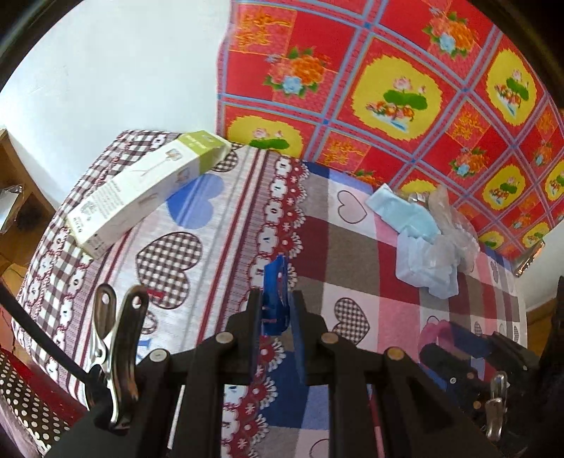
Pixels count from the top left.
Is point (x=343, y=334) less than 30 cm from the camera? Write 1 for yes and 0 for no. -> 1
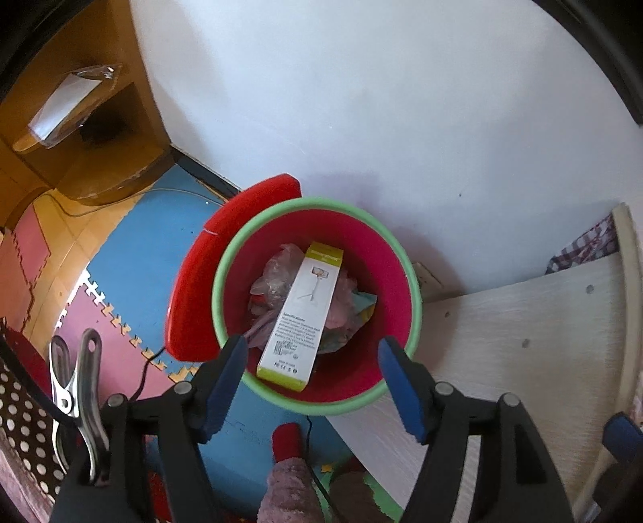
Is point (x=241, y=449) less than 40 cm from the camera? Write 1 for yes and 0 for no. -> 0
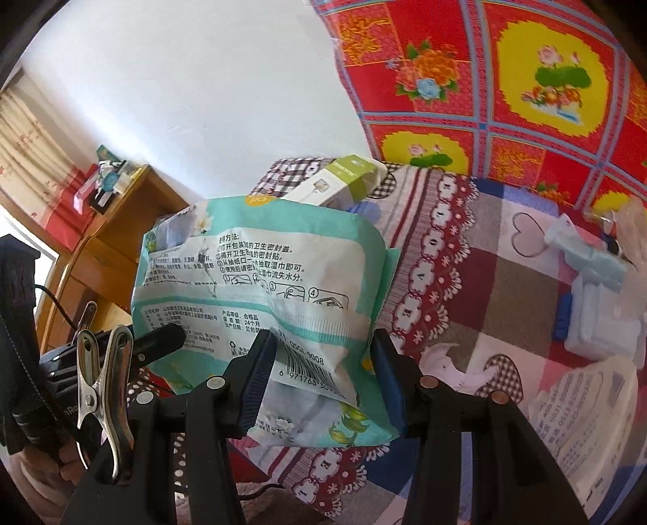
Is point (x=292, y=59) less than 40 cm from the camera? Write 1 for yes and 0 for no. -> 1
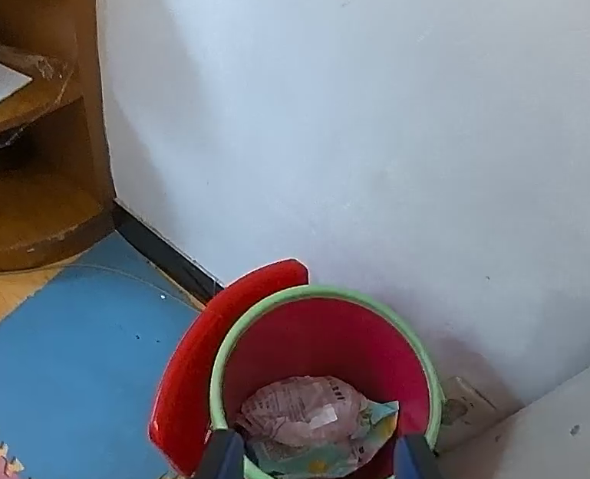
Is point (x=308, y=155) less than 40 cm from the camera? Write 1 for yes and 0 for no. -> 0
